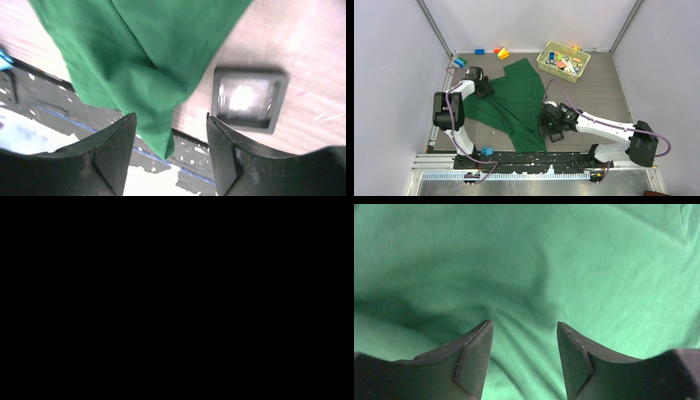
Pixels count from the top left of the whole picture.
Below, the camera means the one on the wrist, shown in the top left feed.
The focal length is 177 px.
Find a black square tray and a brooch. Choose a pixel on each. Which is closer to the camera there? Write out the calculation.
Black square tray: at (250, 73), depth ~ 16.6 cm
Brooch: at (242, 97), depth ~ 19.7 cm
Compare the depths: 16.6 < 19.7
Closer: black square tray
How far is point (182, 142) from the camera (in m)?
0.258
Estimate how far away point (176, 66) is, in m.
0.192
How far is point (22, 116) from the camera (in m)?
0.336
